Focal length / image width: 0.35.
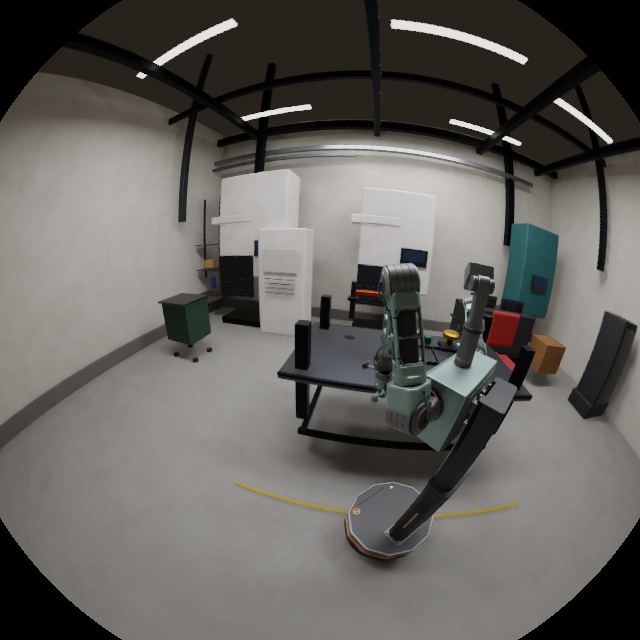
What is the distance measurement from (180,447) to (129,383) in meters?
1.524

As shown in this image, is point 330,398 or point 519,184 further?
point 519,184

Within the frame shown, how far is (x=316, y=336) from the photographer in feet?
6.606

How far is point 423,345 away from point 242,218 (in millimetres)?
4080

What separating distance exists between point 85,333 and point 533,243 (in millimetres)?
7548

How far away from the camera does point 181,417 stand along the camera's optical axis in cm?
195.0

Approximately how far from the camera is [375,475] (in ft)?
5.003

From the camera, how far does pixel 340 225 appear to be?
173.84 inches

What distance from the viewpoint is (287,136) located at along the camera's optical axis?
12.856ft

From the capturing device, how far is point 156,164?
2643 mm

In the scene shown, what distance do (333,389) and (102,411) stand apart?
2960mm

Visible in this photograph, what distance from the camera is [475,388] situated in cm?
51.5

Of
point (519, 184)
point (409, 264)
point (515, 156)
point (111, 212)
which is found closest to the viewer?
point (409, 264)

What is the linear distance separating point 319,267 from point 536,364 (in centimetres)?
459.9

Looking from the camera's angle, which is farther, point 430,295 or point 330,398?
point 430,295

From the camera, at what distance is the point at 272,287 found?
3837 millimetres

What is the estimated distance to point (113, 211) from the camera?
85.19 inches

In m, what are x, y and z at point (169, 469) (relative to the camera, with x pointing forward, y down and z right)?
(1.333, 1.273, -1.282)

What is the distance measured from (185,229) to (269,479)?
465.4 cm

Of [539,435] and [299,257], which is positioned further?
[299,257]

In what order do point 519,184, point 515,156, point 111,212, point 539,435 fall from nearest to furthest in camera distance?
1. point 539,435
2. point 111,212
3. point 515,156
4. point 519,184

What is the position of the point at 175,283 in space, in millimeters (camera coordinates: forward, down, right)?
(3924, -741, -2935)

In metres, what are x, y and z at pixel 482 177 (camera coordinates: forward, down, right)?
(3.290, -3.051, 3.479)
